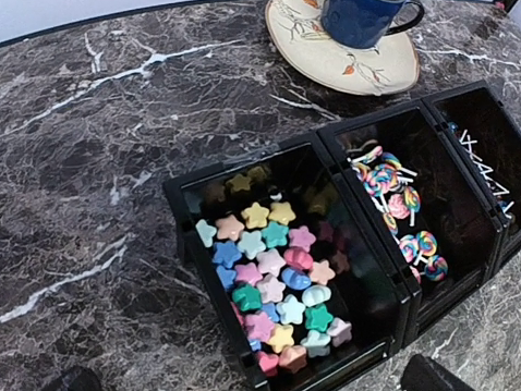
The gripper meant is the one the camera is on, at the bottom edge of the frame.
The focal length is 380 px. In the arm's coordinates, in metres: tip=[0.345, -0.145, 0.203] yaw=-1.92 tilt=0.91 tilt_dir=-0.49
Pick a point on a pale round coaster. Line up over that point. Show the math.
Pale round coaster: pixel (386, 69)
Going straight down, the gripper lands at: (207, 376)
Gap right in the picture ≈ 0.203 m
Gap up in the picture ≈ 0.330 m
Picture right, in the arm's axes = (cos(yaw), sin(yaw)) = (cos(-1.92), sin(-1.92)) = (-0.342, -0.940)
Picture up, in the arm's axes = (-sin(yaw), cos(yaw)) = (0.940, -0.342)
Move = gap right × picture right + gap up × picture up = 0.203 × (-0.342, -0.940) + 0.330 × (0.940, -0.342) = (0.241, -0.304) m
Goal = tip + move = (0.345, -0.145) + (0.241, -0.304) = (0.586, -0.449) m
Distance to move = √(0.241² + (-0.304)²) = 0.388 m
Already lined up (within 0.02 m)? 0.388 ≥ 0.02, so no
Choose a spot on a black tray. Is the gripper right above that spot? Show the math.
Black tray: pixel (470, 106)
Going straight down, the gripper lands at: (207, 376)
Gap right in the picture ≈ 0.282 m
Gap up in the picture ≈ 0.259 m
Picture right, in the arm's axes = (cos(yaw), sin(yaw)) = (cos(-1.92), sin(-1.92)) = (-0.342, -0.940)
Picture up, in the arm's axes = (-sin(yaw), cos(yaw)) = (0.940, -0.342)
Move = gap right × picture right + gap up × picture up = 0.282 × (-0.342, -0.940) + 0.259 × (0.940, -0.342) = (0.147, -0.354) m
Goal = tip + move = (0.345, -0.145) + (0.147, -0.354) = (0.492, -0.499) m
Distance to move = √(0.147² + (-0.354)²) = 0.383 m
Lined up (within 0.02 m)? 0.383 ≥ 0.02, so no
